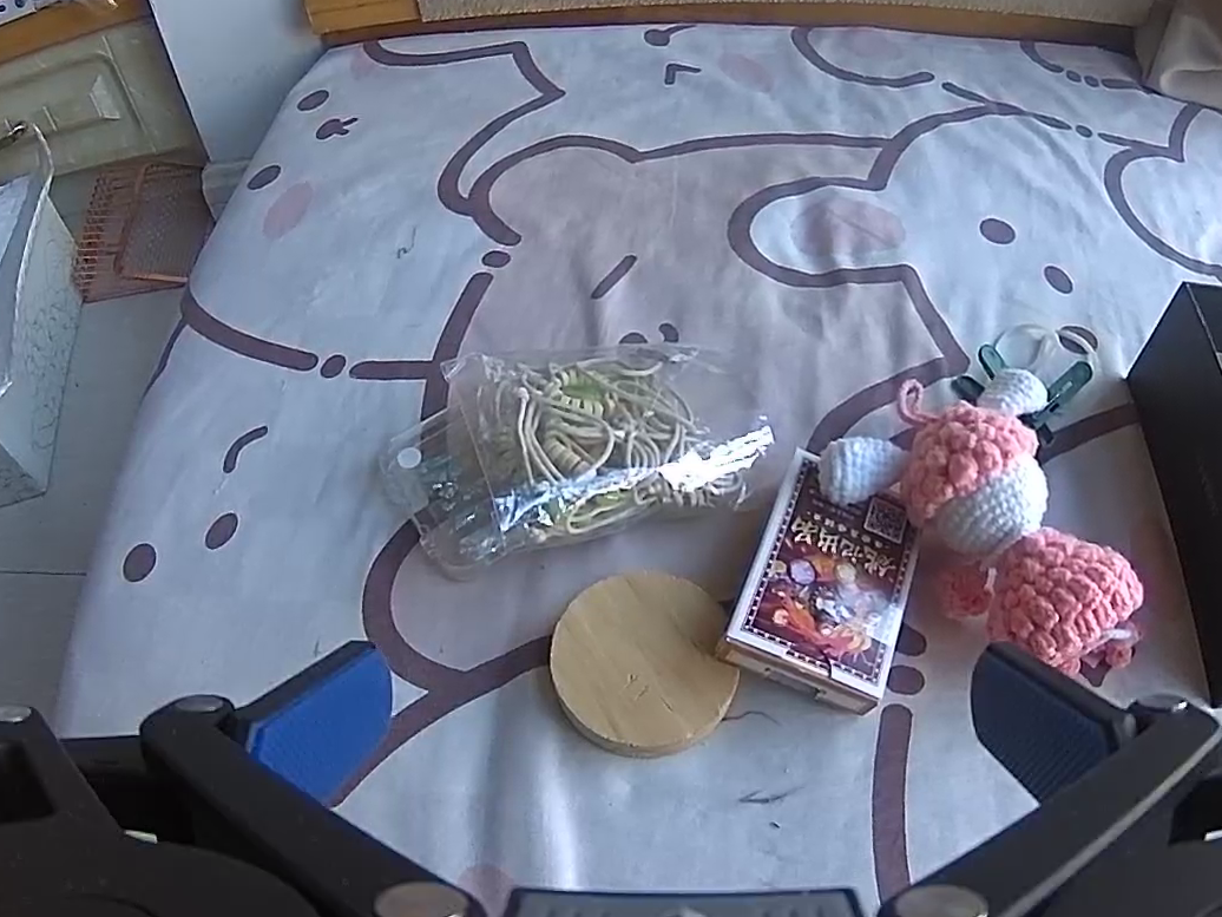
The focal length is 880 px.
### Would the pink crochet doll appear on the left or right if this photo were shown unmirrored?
right

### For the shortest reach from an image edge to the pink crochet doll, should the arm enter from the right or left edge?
right

